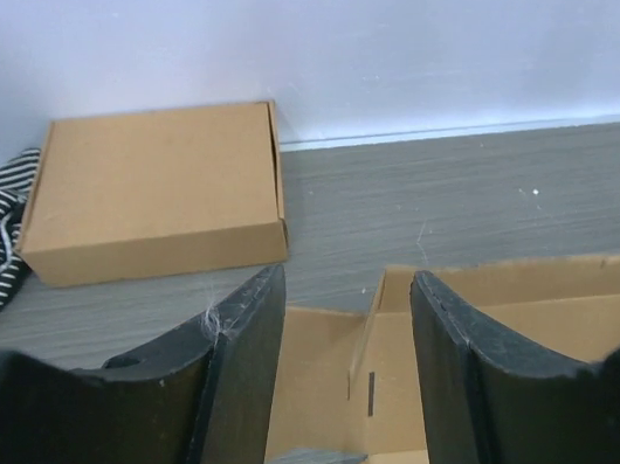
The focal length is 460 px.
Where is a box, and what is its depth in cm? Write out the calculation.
Pixel: (151, 194)
Endpoints: (29, 206), (280, 182)
Size in pixels = √((280 - 29)² + (206 - 182)²) = 252 px
Real size ≈ 26.2 cm
Distance from the camera = focal length · real size / size in pixels = 460 · 26.2 / 252 = 47.8 cm
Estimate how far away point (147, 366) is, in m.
0.070
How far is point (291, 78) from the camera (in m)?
0.544
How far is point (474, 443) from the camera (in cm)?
7.2
